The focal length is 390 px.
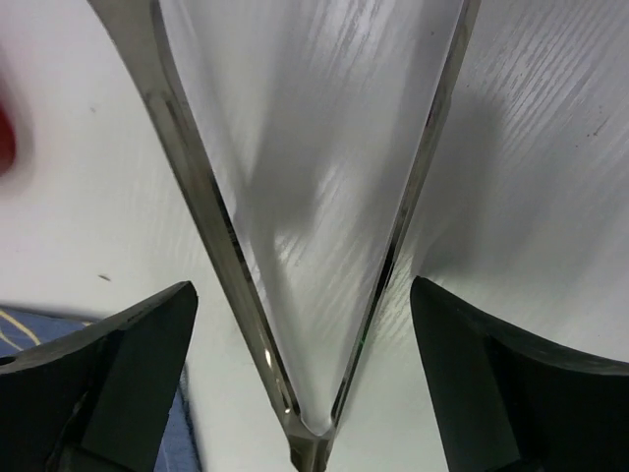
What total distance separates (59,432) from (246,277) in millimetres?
109

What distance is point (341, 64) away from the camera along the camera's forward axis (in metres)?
0.131

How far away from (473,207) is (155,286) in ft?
0.495

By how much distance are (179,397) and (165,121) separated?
0.155 meters

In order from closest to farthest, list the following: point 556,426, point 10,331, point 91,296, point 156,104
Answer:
point 556,426, point 156,104, point 91,296, point 10,331

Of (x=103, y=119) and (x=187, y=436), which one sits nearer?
(x=103, y=119)

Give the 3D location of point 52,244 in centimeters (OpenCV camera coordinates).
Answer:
(-13.4, 0.3, 19.5)

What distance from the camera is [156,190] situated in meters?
0.169

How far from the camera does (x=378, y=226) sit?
0.154 metres

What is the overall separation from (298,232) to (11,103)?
135 millimetres

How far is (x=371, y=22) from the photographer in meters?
0.123

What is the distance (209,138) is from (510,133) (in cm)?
11.0

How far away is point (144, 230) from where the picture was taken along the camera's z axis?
0.588 feet

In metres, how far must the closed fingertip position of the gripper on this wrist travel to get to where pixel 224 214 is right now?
0.048

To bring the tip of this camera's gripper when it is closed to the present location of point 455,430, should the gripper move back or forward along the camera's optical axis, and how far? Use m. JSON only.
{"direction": "back", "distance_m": 0.043}

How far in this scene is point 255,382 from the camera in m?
0.207

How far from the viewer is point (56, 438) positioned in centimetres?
7.1

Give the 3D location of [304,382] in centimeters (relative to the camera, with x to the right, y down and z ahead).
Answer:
(-0.6, 7.4, 20.0)

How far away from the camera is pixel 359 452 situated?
0.215 metres

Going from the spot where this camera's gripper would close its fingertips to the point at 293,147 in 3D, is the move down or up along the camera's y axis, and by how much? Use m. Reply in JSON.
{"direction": "up", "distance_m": 0.054}

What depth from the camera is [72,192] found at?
17.8cm

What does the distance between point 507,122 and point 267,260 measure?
10.7cm

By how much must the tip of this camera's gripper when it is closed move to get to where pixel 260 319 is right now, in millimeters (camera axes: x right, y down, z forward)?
(-22, 19, 38)

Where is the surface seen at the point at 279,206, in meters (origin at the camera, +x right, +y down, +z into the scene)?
(-0.015, -0.013, 0.159)

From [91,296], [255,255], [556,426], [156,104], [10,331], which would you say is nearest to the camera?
[556,426]

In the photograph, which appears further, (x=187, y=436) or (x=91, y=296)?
(x=187, y=436)
